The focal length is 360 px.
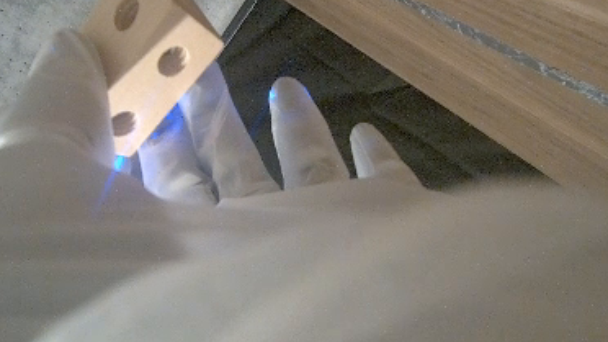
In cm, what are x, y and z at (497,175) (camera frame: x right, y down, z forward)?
(24.8, 0.7, 51.7)

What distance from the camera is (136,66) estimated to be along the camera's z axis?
4.84 inches

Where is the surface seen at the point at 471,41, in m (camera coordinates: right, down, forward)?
(0.131, -0.095, 0.315)

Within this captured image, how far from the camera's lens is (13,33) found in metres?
0.568

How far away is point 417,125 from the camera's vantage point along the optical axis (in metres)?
0.575

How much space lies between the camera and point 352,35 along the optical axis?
1.895ft

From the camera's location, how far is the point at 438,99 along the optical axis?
54.2cm

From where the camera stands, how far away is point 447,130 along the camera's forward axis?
555mm

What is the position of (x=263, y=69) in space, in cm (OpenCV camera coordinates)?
(-8.6, -19.0, 74.2)

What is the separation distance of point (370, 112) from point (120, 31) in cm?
52.0

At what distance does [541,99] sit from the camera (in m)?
0.316

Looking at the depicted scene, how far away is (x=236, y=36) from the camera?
2.627ft

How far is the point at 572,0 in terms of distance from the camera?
19.9 cm

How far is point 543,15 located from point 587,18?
0.080 ft
